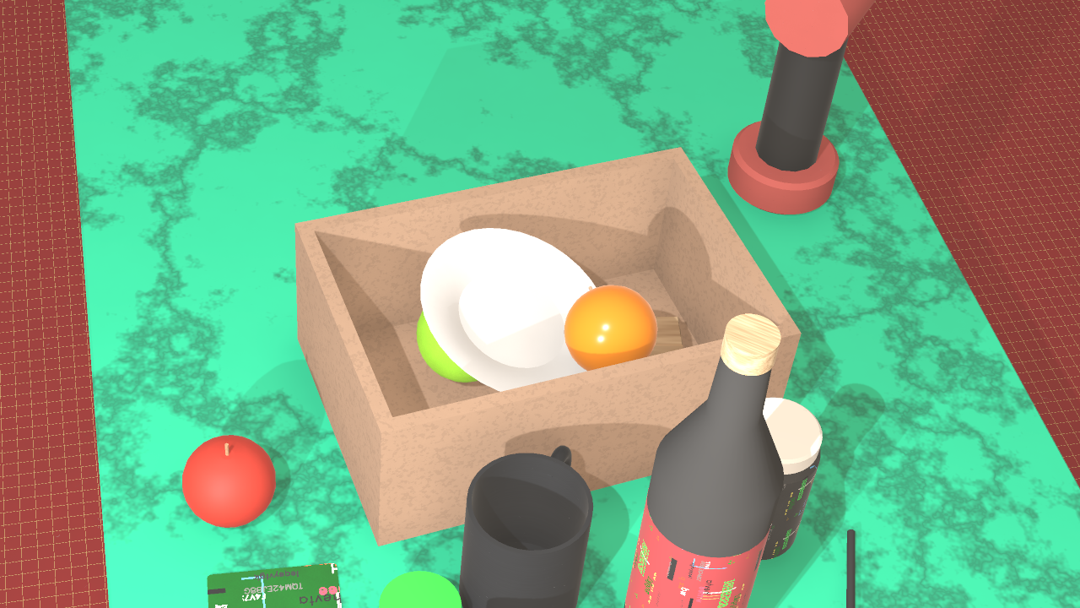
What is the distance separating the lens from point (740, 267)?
1237 millimetres

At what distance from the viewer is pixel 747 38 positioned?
1.618m

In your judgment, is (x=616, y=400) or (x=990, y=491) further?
(x=990, y=491)

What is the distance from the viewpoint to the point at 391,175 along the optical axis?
1.447 m

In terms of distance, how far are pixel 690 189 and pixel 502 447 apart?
0.858ft

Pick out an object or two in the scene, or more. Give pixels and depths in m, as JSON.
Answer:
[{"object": "plate", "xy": [503, 306], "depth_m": 1.234}, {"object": "mug", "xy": [529, 520], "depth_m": 1.176}]

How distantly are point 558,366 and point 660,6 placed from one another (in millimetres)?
544

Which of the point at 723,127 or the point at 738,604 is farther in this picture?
the point at 723,127

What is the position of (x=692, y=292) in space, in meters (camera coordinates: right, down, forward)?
(0.116, -0.009, 1.328)

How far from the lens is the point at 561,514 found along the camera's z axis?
1.156m

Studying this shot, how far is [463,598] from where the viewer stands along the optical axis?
115.1 cm

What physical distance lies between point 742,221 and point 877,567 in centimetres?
35.0

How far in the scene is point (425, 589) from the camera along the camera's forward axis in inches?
44.58

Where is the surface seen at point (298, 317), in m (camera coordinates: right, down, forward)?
(-0.179, 0.010, 1.290)

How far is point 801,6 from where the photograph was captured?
1.315 meters

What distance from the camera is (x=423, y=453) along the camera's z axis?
3.711 feet

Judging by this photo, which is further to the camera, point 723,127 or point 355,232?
point 723,127

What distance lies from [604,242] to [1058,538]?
1.307 feet
